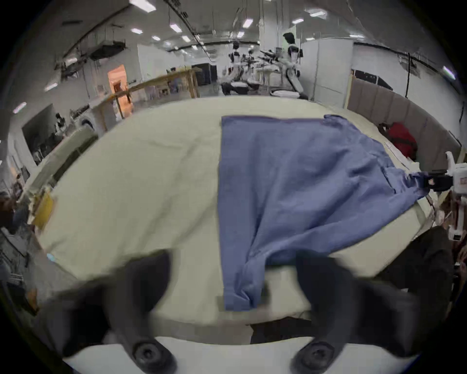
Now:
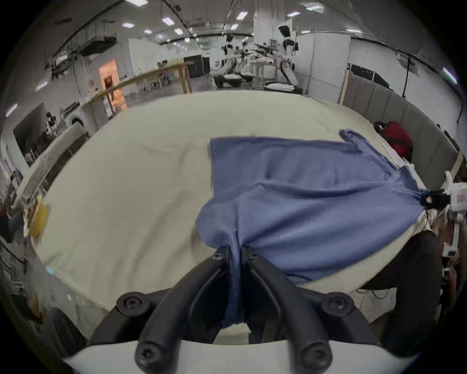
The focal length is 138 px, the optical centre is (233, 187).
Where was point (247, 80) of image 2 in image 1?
[253, 89]
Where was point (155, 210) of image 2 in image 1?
[160, 194]
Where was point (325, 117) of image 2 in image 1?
hidden
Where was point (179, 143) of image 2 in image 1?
[187, 139]
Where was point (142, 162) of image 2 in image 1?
[151, 155]
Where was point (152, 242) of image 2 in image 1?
[155, 221]
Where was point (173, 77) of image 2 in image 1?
[181, 84]
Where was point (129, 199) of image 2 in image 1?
[136, 185]
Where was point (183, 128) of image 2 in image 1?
[191, 127]
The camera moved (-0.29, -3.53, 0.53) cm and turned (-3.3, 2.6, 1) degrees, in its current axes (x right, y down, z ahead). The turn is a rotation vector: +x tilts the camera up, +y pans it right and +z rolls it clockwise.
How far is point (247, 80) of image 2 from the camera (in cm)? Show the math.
Match in image 1: (253, 89)
Lens distortion: too large to triangulate
Estimated depth ≈ 366.7 cm
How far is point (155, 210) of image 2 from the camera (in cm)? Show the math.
Match in image 1: (160, 194)
Lens distortion: too large to triangulate
Estimated depth ≈ 19.8 cm
